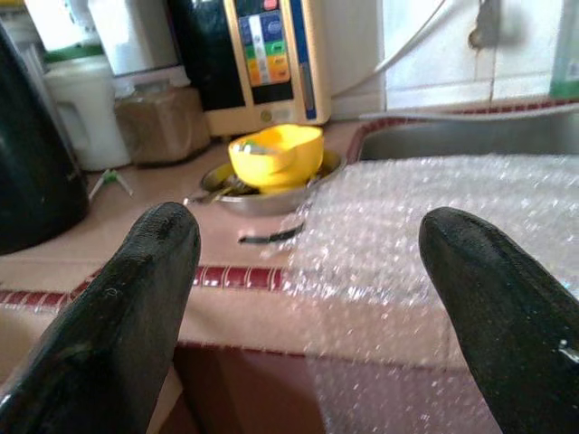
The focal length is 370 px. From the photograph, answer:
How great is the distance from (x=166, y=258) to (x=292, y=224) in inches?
10.10

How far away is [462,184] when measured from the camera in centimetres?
31.9

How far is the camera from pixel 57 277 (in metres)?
0.348

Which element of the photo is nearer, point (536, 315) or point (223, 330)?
point (536, 315)

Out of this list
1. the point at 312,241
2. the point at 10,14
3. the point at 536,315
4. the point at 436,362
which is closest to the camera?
the point at 536,315

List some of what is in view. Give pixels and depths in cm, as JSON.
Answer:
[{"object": "yellow bowl", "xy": [276, 156], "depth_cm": 36.6}]

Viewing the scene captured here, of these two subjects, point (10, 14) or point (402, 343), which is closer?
point (402, 343)

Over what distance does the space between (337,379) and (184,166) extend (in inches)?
16.93

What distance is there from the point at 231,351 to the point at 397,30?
63.2 centimetres

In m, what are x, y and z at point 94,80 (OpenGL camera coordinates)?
(-0.323, 0.226, -0.589)

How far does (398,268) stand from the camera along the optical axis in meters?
0.251

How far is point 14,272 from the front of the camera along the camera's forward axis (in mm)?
370

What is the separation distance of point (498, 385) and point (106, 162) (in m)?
0.691

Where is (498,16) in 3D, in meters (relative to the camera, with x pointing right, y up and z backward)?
(0.358, 0.352, -0.631)

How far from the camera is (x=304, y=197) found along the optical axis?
1.173ft

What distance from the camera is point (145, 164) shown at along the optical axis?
62.2 centimetres

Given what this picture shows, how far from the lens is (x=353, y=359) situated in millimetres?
272

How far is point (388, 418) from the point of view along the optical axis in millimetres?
286
